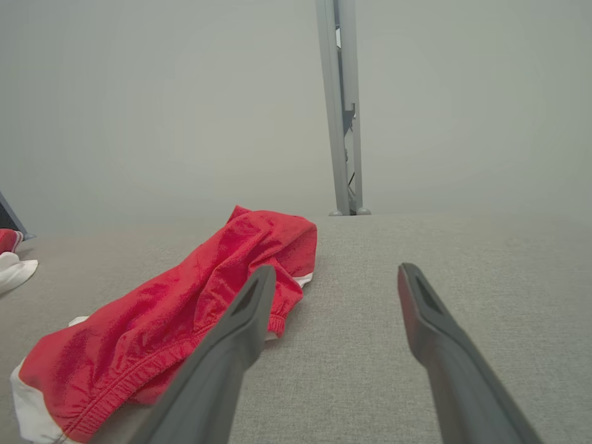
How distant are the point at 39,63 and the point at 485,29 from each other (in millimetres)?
982

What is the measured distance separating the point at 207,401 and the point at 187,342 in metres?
0.22

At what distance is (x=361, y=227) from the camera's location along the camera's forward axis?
1.543ft

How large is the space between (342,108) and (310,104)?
2.93 inches

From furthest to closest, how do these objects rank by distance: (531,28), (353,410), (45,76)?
(45,76)
(531,28)
(353,410)

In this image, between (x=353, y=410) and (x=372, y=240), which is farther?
(x=372, y=240)

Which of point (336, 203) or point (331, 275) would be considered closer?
point (331, 275)

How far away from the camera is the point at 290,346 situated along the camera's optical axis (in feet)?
0.92

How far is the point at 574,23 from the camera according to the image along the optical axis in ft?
1.70

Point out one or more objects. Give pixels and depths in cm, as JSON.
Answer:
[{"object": "garment", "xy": [185, 321], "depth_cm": 26.9}]

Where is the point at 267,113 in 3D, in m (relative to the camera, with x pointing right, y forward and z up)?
(-0.065, 0.725, 0.251)

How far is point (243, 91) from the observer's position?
2.332ft

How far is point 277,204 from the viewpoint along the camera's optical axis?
2.728 ft

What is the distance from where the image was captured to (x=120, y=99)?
0.77 m

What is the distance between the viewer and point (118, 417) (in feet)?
0.84

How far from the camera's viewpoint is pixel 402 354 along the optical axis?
0.25 m

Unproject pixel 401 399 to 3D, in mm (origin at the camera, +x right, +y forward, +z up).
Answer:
(80, 223, -135)

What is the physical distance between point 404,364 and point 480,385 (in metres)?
0.21
